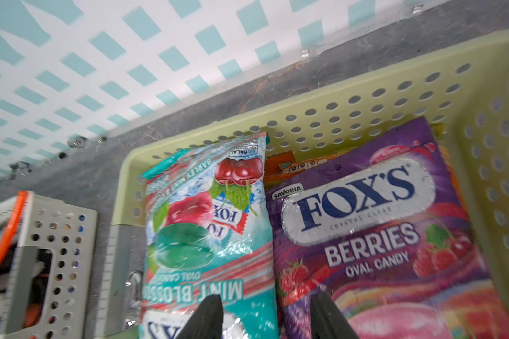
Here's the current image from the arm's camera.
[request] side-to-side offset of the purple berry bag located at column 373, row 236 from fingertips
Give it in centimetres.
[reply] Probably 6.3 centimetres to the right.
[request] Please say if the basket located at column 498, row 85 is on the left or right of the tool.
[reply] Should be right.
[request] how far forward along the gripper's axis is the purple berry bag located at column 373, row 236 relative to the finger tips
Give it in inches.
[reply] Around 1.7 inches to go.
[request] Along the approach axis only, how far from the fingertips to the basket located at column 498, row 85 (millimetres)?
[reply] 76 millimetres forward.
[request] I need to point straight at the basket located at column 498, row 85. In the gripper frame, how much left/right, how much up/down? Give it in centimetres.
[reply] You'd move 13.4 centimetres to the right and 8.1 centimetres up.
